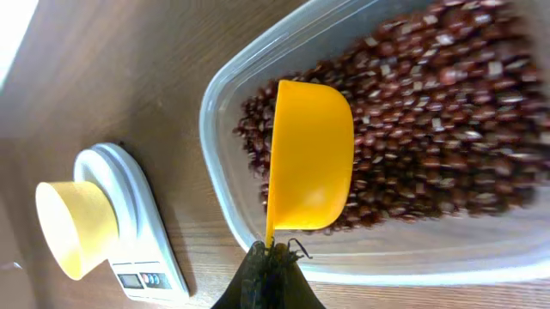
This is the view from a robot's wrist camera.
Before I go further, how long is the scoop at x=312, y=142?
Around 5.6 centimeters, longest side.
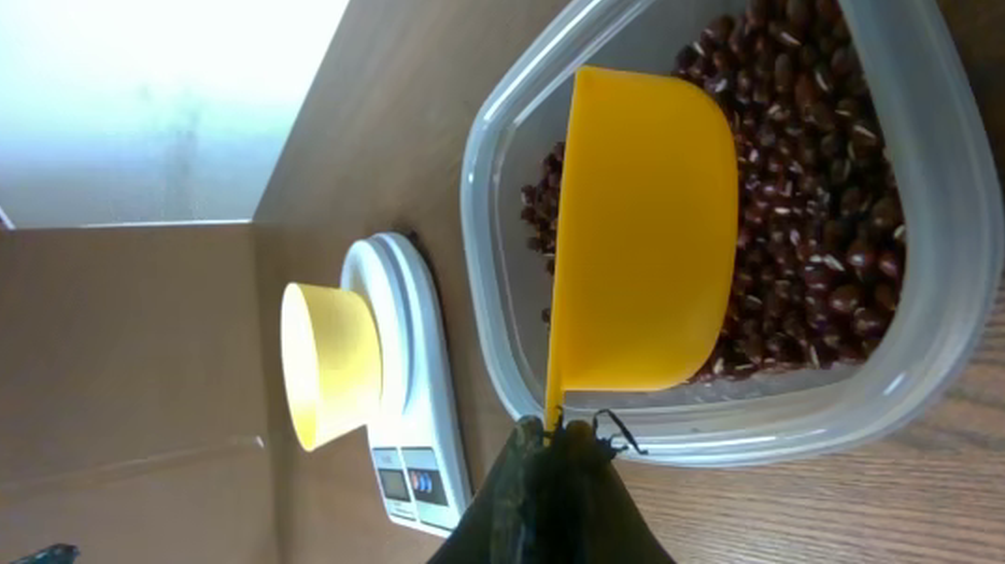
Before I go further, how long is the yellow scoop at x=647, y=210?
Around 5.5 centimeters, longest side.
